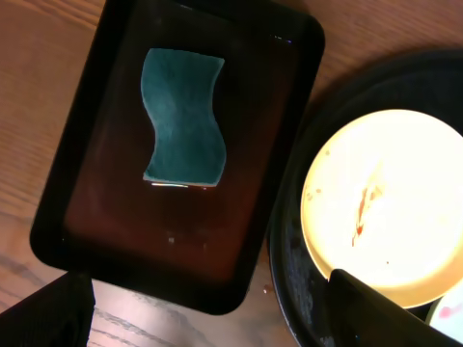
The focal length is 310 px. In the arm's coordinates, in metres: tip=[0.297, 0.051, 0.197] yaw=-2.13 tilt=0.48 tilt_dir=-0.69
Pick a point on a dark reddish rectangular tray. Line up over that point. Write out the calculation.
Dark reddish rectangular tray: pixel (92, 154)
Where the gripper would land: (193, 214)
Offset right in the picture ~ -0.096 m
Offset up in the picture ~ 0.055 m
Picture right, in the arm's axes = (cos(yaw), sin(yaw)) = (cos(-2.13), sin(-2.13)) = (-0.531, -0.848)
Picture up, in the arm's axes = (-sin(yaw), cos(yaw)) = (0.848, -0.531)
Move = offset right * picture right + offset up * picture up = -0.096 * (-0.531, -0.848) + 0.055 * (0.848, -0.531) = (0.098, 0.052) m
Target = tip + move = (0.297, 0.051) + (0.098, 0.052) = (0.395, 0.103) m
Distance to move = sqrt(0.098**2 + 0.052**2) = 0.111 m
Lined up before the move (within 0.02 m)? 0.111 >= 0.02, so no
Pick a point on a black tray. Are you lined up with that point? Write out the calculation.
Black tray: pixel (294, 259)
Where the gripper would land: (193, 214)
Offset right in the picture ~ 0.098 m
Offset up in the picture ~ -0.044 m
Picture right, in the arm's axes = (cos(yaw), sin(yaw)) = (cos(-2.13), sin(-2.13)) = (-0.531, -0.848)
Picture up, in the arm's axes = (-sin(yaw), cos(yaw)) = (0.848, -0.531)
Move = offset right * picture right + offset up * picture up = 0.098 * (-0.531, -0.848) + (-0.044) * (0.848, -0.531) = (-0.089, -0.060) m
Target = tip + move = (0.297, 0.051) + (-0.089, -0.060) = (0.208, -0.009) m
Distance to move = sqrt((-0.089)**2 + (-0.060)**2) = 0.107 m
Lined up (within 0.02 m)? 0.107 >= 0.02, so no
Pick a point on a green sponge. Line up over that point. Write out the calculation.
Green sponge: pixel (180, 116)
Where the gripper would land: (193, 214)
Offset right in the picture ~ -0.012 m
Offset up in the picture ~ 0.088 m
Picture right, in the arm's axes = (cos(yaw), sin(yaw)) = (cos(-2.13), sin(-2.13)) = (-0.531, -0.848)
Picture up, in the arm's axes = (-sin(yaw), cos(yaw)) = (0.848, -0.531)
Move = offset right * picture right + offset up * picture up = -0.012 * (-0.531, -0.848) + 0.088 * (0.848, -0.531) = (0.081, -0.037) m
Target = tip + move = (0.297, 0.051) + (0.081, -0.037) = (0.378, 0.014) m
Distance to move = sqrt(0.081**2 + (-0.037)**2) = 0.089 m
Lined up before the move (within 0.02 m)? 0.089 >= 0.02, so no
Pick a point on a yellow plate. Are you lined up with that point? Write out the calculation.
Yellow plate: pixel (395, 202)
Where the gripper would land: (193, 214)
Offset right in the picture ~ 0.201 m
Offset up in the picture ~ 0.013 m
Picture right, in the arm's axes = (cos(yaw), sin(yaw)) = (cos(-2.13), sin(-2.13)) = (-0.531, -0.848)
Picture up, in the arm's axes = (-sin(yaw), cos(yaw)) = (0.848, -0.531)
Move = offset right * picture right + offset up * picture up = 0.201 * (-0.531, -0.848) + 0.013 * (0.848, -0.531) = (-0.096, -0.177) m
Target = tip + move = (0.297, 0.051) + (-0.096, -0.177) = (0.201, -0.126) m
Distance to move = sqrt((-0.096)**2 + (-0.177)**2) = 0.201 m
Lined up (within 0.02 m)? 0.201 >= 0.02, so no
